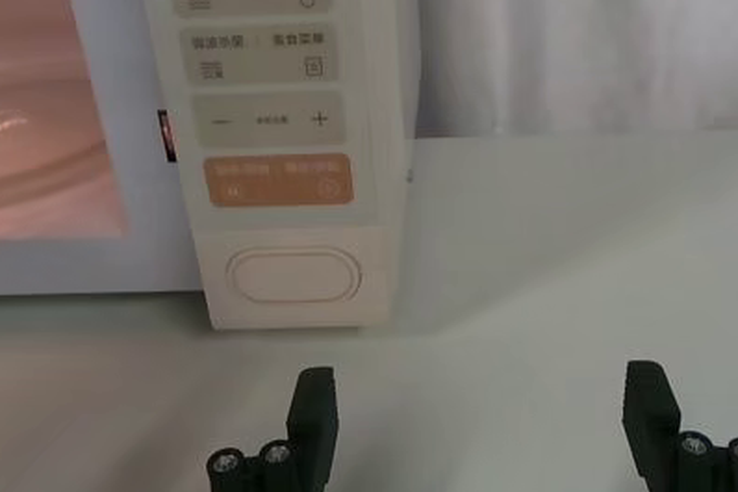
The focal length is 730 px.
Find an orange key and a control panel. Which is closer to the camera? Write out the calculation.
Orange key: at (280, 186), depth ≈ 29.2 cm
Control panel: at (253, 12), depth ≈ 26.2 cm
Comparison: 26.2 < 29.2
Answer: control panel
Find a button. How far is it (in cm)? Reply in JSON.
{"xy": [293, 277], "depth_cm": 31.0}
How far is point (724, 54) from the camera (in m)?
0.590
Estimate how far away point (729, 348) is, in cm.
32.5
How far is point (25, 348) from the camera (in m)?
0.336
